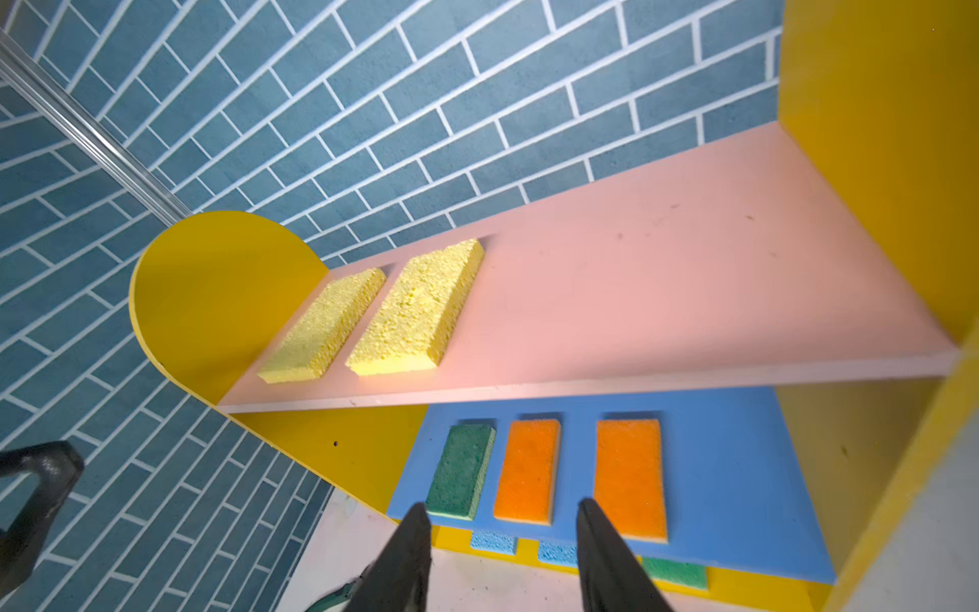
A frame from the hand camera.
### Does a band rising from the image's bottom edge touch the green sponge at [460, 475] before it touches the yellow sponge at [301, 360]?
yes

### If you traced a finger across the picture starting from its right side, would it hit the yellow sponge at [301, 360] after the green sponge at [460, 475]?
yes

### Is the claim 'the yellow sponge at [301, 360] is not on the left side of the photo' correct?
no

### If you cut the picture in two and binned the half with the part of the pink top board at [701, 271], which half, right or left, did you bin?
right

### If I nudge the green sponge at [460, 475] horizontally to increase its separation from the gripper, does it move left or right?
left

